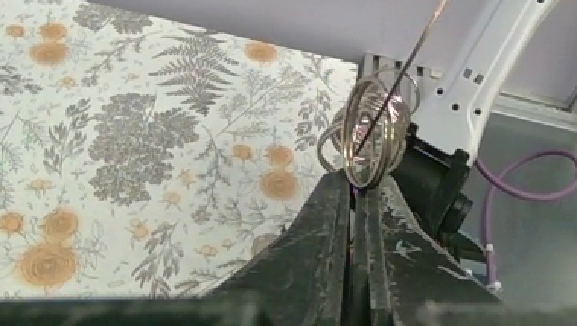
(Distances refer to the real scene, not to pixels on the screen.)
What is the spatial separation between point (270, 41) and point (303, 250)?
2.541 feet

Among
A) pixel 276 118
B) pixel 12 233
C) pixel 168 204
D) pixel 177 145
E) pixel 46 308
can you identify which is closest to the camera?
pixel 46 308

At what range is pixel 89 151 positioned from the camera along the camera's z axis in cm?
66.0

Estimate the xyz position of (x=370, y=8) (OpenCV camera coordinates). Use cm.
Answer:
(10.3, -19.2, 79.4)

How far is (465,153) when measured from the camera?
19.90 inches

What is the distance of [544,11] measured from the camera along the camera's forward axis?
1.656ft

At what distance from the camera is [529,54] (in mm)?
788

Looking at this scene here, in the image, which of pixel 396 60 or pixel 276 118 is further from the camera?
pixel 396 60

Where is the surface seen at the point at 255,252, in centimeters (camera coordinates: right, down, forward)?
(-2.8, 7.9, 60.7)

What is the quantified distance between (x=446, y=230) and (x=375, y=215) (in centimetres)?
44.1

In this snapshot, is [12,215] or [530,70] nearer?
[12,215]

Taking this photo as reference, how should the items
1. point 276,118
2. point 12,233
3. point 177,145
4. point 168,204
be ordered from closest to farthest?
point 12,233 → point 168,204 → point 177,145 → point 276,118

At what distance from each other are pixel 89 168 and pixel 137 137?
0.194 ft

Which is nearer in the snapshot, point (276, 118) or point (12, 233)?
point (12, 233)

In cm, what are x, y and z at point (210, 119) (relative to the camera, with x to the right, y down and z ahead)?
(-8.1, -4.8, 71.7)

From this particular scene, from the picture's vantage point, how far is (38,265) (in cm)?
56.8

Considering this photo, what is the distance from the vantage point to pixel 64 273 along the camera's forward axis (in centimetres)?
56.8

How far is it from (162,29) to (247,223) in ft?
1.00

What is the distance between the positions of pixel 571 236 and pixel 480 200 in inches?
4.12

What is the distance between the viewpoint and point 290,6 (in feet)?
2.66

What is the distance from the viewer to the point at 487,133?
0.77m

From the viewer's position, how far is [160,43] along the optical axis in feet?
2.59
